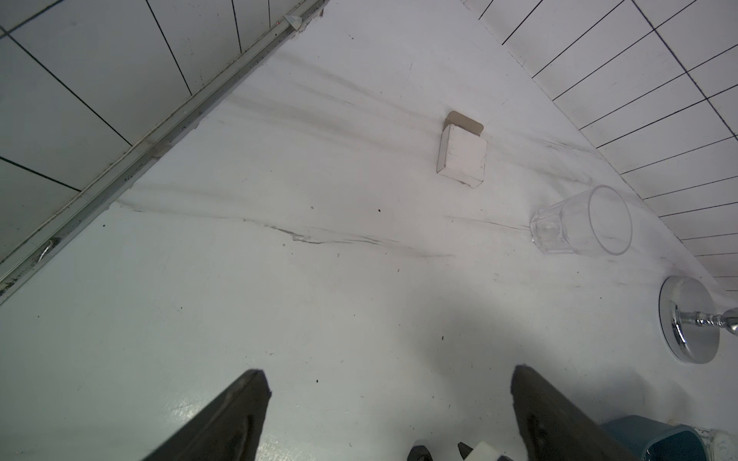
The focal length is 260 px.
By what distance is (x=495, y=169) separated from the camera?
38.5cm

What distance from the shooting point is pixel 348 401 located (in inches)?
10.36

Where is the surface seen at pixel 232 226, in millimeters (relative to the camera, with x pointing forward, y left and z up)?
(251, 142, 5)

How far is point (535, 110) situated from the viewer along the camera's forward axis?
43.6 centimetres

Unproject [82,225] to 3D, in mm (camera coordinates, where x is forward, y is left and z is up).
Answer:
(216, 248, 4)

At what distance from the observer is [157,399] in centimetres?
21.2

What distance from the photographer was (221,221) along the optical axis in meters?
0.248

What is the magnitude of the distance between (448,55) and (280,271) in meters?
0.372

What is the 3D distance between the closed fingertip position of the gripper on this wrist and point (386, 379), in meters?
0.210

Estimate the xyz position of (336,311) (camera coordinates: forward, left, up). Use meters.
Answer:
(0.273, 0.044, -0.079)

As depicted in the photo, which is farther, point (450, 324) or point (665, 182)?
point (665, 182)

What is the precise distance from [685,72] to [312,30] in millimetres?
513

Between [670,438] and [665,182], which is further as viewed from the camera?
[665,182]

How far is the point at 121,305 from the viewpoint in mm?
213

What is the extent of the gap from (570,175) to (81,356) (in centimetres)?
63.4

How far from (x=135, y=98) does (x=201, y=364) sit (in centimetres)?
23.5

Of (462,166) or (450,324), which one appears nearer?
(450,324)

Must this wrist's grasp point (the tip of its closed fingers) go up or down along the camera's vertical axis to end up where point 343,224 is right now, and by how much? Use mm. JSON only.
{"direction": "up", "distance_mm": 58}

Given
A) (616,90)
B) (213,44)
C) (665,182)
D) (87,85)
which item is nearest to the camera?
(87,85)

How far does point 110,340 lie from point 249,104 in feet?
0.762

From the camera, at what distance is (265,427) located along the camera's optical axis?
23.5 centimetres

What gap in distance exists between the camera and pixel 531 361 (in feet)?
1.160

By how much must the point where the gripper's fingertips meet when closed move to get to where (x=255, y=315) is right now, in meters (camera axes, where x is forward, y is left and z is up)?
(0.151, 0.117, -0.025)

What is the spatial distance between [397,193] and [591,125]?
16.43 inches

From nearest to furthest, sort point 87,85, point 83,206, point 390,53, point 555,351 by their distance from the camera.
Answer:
point 87,85 < point 83,206 < point 390,53 < point 555,351

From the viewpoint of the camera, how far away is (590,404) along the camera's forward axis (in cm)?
38.0

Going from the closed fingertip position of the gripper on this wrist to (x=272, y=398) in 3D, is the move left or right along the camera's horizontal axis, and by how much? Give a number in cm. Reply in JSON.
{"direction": "left", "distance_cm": 9.9}
